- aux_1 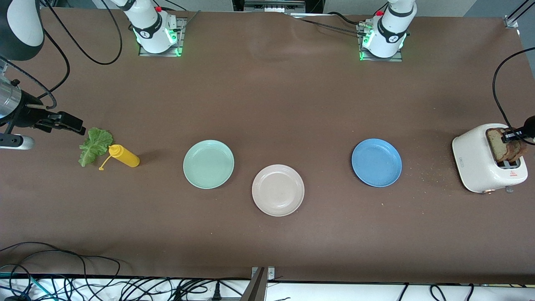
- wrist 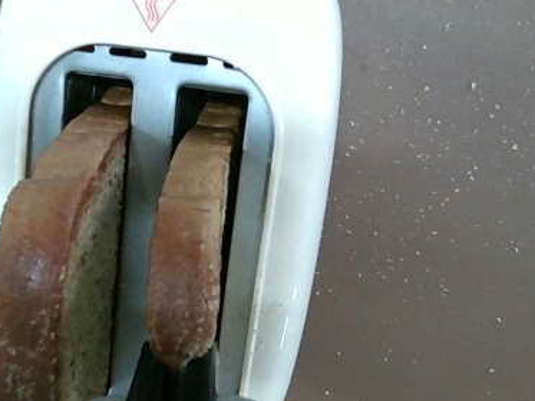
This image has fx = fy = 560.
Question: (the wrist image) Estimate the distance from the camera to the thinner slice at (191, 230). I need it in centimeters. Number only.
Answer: 14

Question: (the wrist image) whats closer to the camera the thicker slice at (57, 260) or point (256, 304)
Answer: thicker slice at (57, 260)

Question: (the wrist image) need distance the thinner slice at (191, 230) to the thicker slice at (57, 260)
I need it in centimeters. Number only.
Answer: 3

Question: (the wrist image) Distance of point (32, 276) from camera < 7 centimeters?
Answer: no

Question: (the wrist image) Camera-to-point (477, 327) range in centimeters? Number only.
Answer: 38

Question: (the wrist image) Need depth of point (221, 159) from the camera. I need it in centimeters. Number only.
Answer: 18

